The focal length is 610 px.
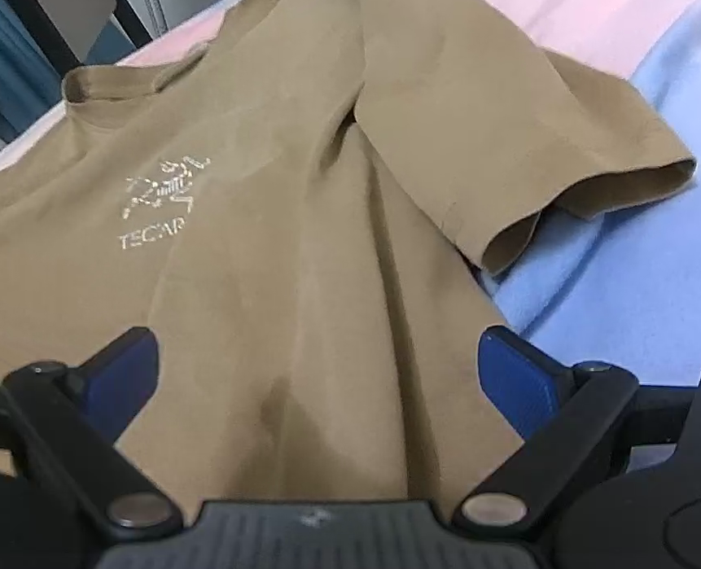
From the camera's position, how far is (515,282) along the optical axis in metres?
0.184

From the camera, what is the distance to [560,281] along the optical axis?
0.595ft

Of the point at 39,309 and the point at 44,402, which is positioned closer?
the point at 44,402

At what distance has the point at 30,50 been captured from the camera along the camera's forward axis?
150.1cm

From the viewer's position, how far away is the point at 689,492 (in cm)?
5.9

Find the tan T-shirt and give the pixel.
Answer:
(276,208)

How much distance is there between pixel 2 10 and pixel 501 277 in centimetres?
177.4

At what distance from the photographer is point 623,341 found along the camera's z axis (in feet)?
0.553

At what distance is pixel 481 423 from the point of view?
0.518 feet

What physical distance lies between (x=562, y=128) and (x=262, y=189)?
139mm

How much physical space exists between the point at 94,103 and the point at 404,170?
338 millimetres

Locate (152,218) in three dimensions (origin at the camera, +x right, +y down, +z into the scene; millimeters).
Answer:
(-109, -35, 320)

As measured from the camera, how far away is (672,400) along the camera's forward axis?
8.5cm

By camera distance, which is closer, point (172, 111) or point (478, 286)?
point (478, 286)

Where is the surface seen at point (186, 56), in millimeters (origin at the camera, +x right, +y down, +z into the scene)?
(-124, -170, 421)

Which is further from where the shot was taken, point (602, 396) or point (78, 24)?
point (78, 24)

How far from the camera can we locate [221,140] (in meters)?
0.321

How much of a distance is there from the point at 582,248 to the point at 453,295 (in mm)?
44
